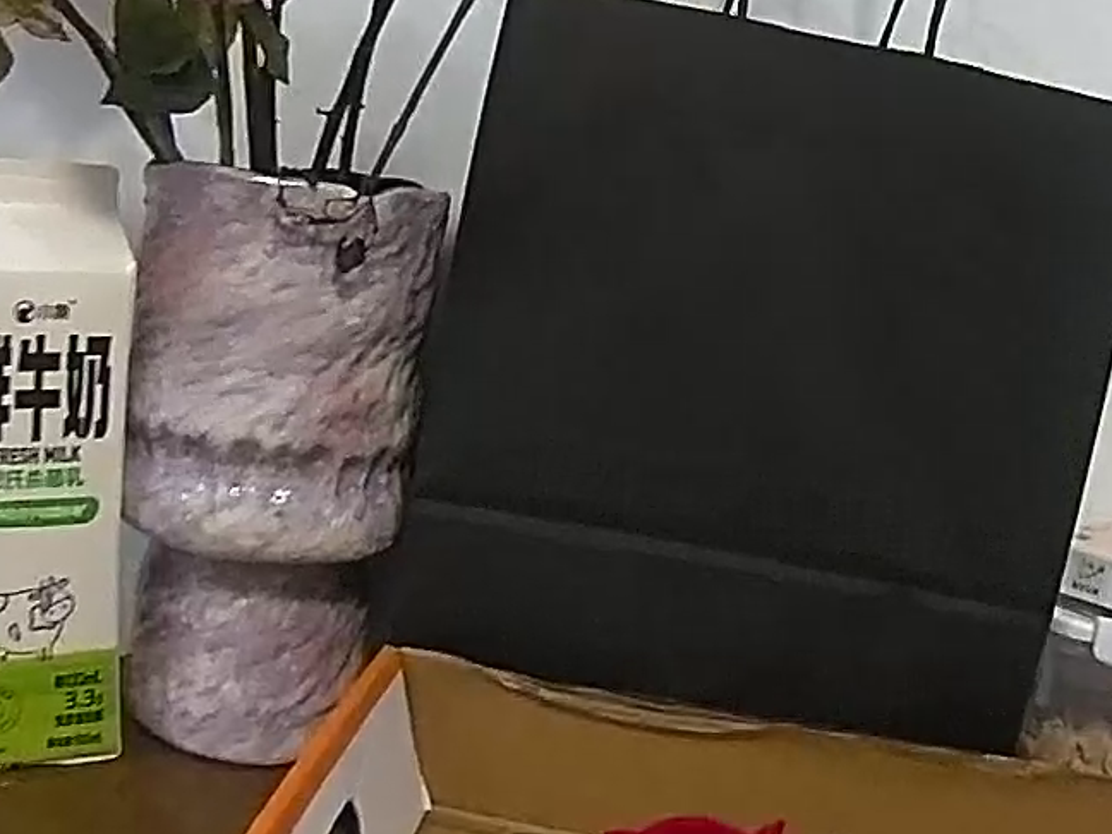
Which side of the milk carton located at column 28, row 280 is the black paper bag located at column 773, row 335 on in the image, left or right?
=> right
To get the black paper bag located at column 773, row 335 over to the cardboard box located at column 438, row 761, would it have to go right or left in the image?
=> left
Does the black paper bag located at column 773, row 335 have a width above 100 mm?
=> yes
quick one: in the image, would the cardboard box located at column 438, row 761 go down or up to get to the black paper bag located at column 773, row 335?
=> up
